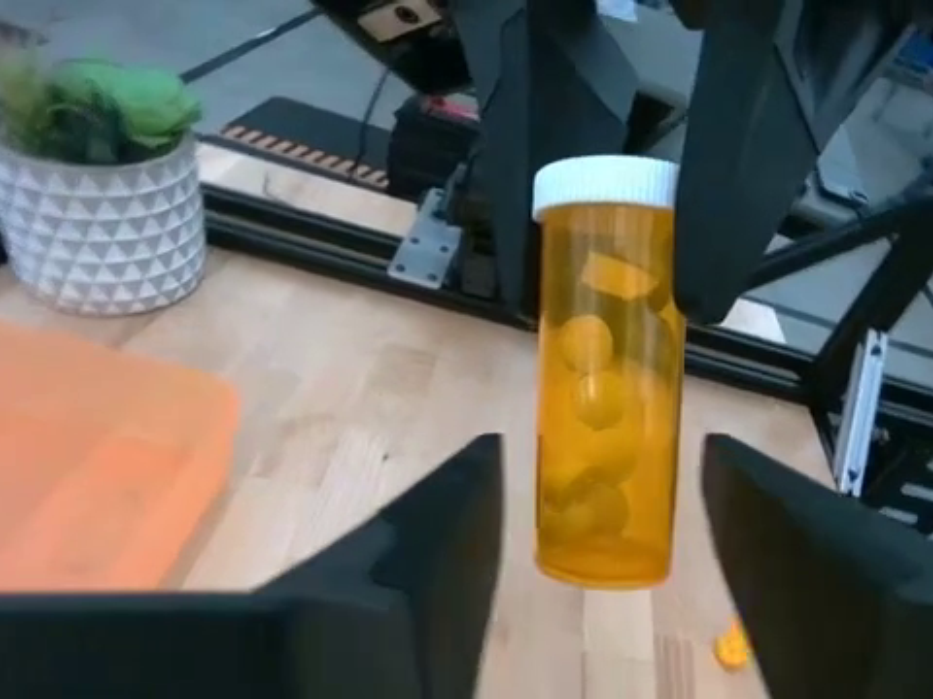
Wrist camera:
If the image were mirrored left to right before planning, on which side, right or left, would the white cap @ (632, 181) appear?
Answer: Left.
Is the white cap @ (632, 181) closer to the image's right edge than to its left edge?
Answer: Yes.
